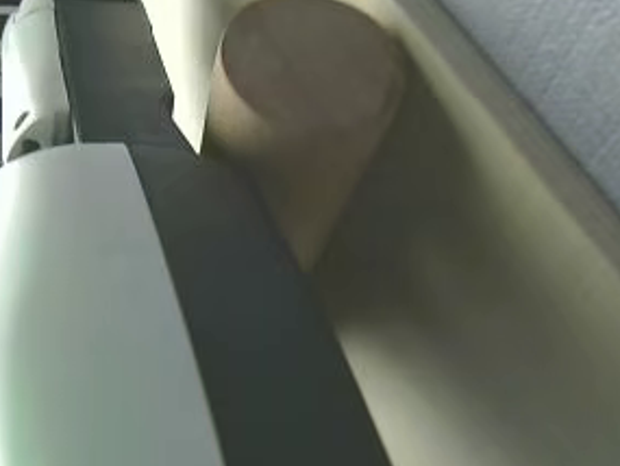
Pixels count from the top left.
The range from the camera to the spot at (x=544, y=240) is 0.091 meters.
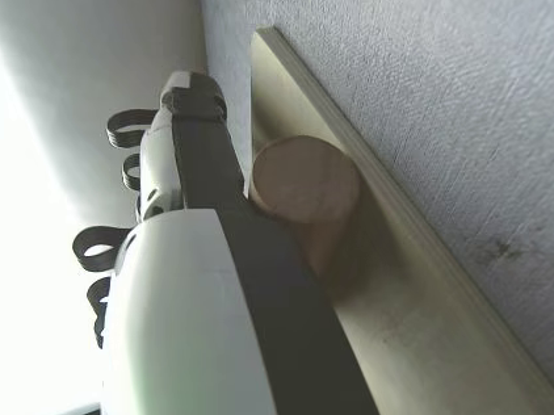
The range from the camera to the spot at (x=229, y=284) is 0.066 meters.
